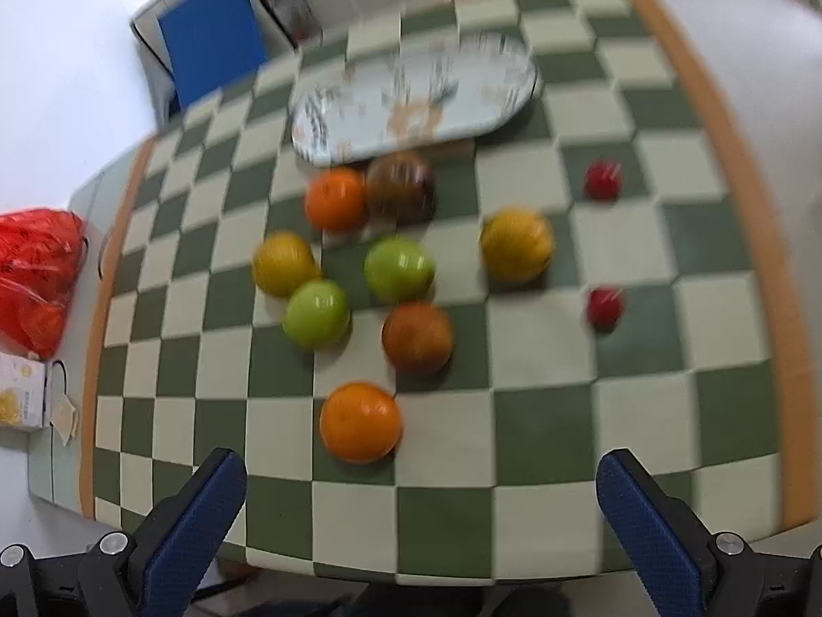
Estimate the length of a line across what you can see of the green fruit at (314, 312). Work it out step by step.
Actual size ≈ 5.5 cm
Endpoints: (291, 297), (344, 332)
Size in pixels = √((344 − 291)² + (332 − 297)²) = 64 px
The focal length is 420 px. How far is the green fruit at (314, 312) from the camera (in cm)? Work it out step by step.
Distance from the camera = focal length × actual size / size in pixels = 420 × 5.5 / 64 = 36.1 cm
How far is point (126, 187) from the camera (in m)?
0.629
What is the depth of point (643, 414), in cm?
29.0
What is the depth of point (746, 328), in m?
0.275
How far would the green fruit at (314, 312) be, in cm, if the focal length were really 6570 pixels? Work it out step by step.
Distance from the camera = focal length × actual size / size in pixels = 6570 × 5.5 / 64 = 564.6 cm
